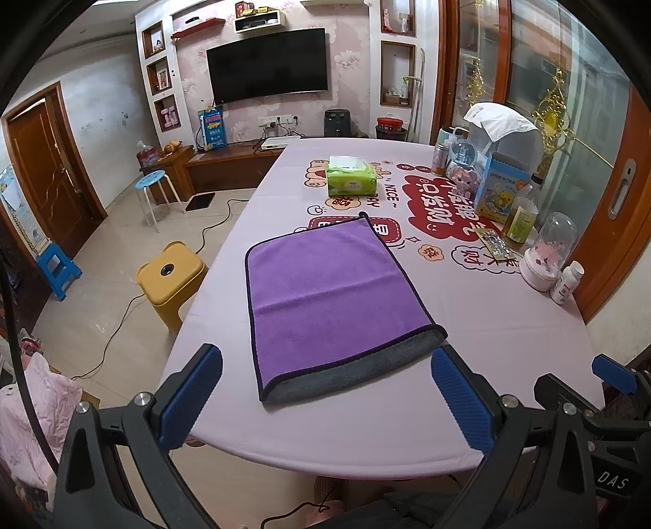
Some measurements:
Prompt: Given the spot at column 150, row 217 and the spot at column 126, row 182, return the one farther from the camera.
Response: the spot at column 126, row 182

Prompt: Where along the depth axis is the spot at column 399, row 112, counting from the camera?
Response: 1.78 metres

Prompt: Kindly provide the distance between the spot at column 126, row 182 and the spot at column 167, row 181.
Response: 1.52 metres

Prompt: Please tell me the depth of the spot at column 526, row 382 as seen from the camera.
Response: 0.29 metres

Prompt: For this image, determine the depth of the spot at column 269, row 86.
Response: 1.74 metres

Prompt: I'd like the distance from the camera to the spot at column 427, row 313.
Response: 0.40 metres

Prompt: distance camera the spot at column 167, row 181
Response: 1.96 metres

